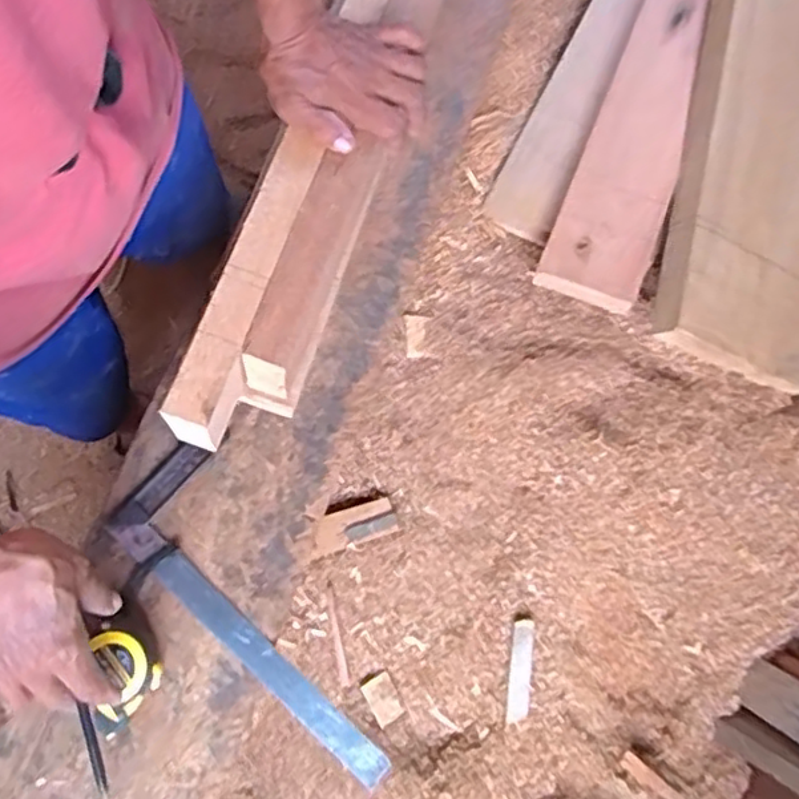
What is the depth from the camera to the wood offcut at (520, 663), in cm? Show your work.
Edges: (524, 614), (517, 724)
Actual span across the view: about 11.9 cm
Span in pixels = sqrt((524 - 517)^2 + (724 - 614)^2) = 110 px
Focal length: about 760 px
Depth = focal length * actual span / span in pixels = 760 * 11.9 / 110 = 82.2 cm
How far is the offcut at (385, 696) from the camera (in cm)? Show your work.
Edges: (372, 676), (393, 723)
Actual span across the view: about 5.8 cm
Span in pixels = sqrt((393 - 372)^2 + (723 - 676)^2) = 51 px
Depth = focal length * actual span / span in pixels = 760 * 5.8 / 51 = 86.4 cm
